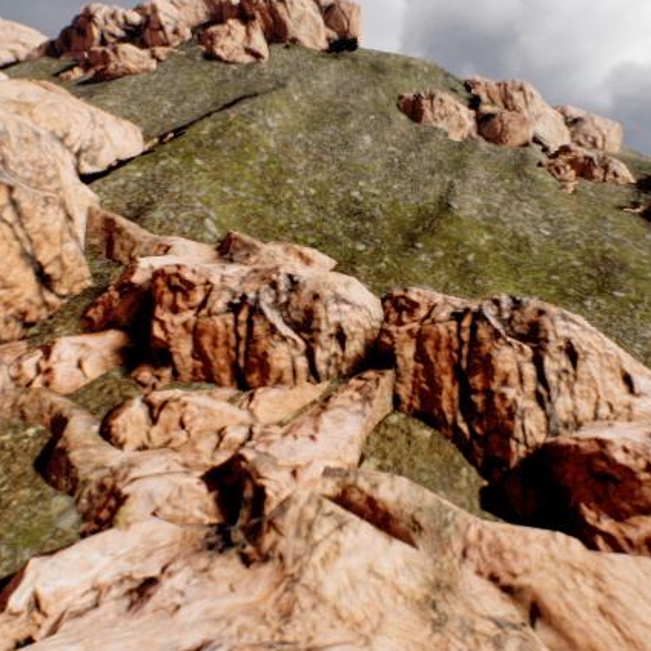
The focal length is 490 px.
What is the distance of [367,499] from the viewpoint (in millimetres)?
25365

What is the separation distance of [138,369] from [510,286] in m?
34.1

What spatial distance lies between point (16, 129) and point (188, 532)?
3261 centimetres

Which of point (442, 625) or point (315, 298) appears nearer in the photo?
point (442, 625)

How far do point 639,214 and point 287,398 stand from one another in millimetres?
58217

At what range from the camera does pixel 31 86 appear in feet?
179

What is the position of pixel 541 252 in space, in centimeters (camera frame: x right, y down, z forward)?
(2511, -854, 5409)

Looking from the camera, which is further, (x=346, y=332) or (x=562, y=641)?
(x=346, y=332)

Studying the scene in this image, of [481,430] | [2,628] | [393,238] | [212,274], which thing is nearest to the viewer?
[2,628]

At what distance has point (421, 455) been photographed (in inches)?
1187

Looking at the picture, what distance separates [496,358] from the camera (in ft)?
104

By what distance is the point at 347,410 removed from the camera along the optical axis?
32.3m

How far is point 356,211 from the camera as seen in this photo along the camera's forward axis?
60.2m

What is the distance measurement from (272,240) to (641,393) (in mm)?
37904

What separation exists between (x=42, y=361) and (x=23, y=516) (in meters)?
12.2

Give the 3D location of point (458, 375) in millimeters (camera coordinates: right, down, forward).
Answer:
(8907, 3157, 32409)

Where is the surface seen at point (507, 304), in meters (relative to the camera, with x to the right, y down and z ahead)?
(13.49, -1.62, 35.09)

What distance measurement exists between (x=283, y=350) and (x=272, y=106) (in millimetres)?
54959

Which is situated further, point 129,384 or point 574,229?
point 574,229

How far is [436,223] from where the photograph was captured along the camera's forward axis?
5666 centimetres

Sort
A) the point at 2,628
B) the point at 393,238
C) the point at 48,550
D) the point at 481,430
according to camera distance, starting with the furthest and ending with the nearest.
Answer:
the point at 393,238 → the point at 481,430 → the point at 48,550 → the point at 2,628

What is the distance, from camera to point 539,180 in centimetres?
6855

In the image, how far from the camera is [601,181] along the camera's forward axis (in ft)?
237
